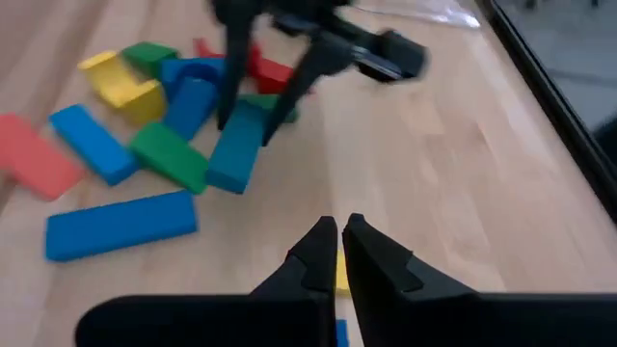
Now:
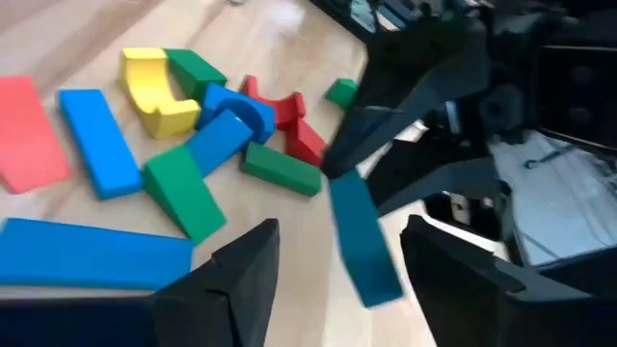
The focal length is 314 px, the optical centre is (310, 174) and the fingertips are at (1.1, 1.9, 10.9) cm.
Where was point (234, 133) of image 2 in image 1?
[199, 93]
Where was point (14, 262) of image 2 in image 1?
[63, 243]
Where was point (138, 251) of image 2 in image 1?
[148, 209]
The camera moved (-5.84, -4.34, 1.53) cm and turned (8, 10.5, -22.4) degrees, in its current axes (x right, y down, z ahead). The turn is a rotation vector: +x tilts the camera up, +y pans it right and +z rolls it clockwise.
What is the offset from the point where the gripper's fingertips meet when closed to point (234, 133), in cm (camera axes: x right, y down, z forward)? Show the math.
In image 1: (199, 93)
Lens distortion: small
Without the rotation = (199, 93) rotated by (-8, -10.5, 22.4) degrees = (170, 85)
Shift in x = 170 - 234 = -64 px
Pixels from centre = 170 - 310 = -140 px
Depth = (focal length × move right - pixels from centre × move ahead) / shift = (314 × (-5.84) - (-140) × 1.53) / (-64) = (-1833.76 - (-214.2)) / (-64) = -1619.56 / (-64) = 25.3 cm
Right of the camera = (x - centre x) × depth / focal length = (234 - 310) × 25.3 / 314 = -6.1 cm
Down from the camera = (y - centre y) × depth / focal length = (133 - 174) × 25.3 / 314 = -3.3 cm
Offset = (right, down, depth) - fingertips = (-6.1, -3.3, 25.3) - (1.1, 1.9, 10.9) = (-7.2, -5.2, 14.4) cm
If I closed now, would that point be between the fingertips? no
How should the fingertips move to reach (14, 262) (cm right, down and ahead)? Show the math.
In image 1: (63, 243)
Lens distortion: small
Without the rotation = (63, 243) rotated by (-8, -10.5, 22.4) degrees = (-73, 172)
Shift in y = 172 - 262 = -90 px
Pixels from centre = 172 - 174 = -2 px
Depth = (focal length × move down - pixels from centre × move ahead) / shift = (314 × (-4.34) - (-2) × 1.53) / (-90) = (-1362.76 - (-3.06)) / (-90) = -1359.7 / (-90) = 15.1 cm
Right of the camera ≈ -14.4 cm
Down from the camera ≈ 4.3 cm
Offset = (right, down, depth) - fingertips = (-14.4, 4.3, 15.1) - (1.1, 1.9, 10.9) = (-15.5, 2.4, 4.2) cm
If I closed now, would that point be between the fingertips? no
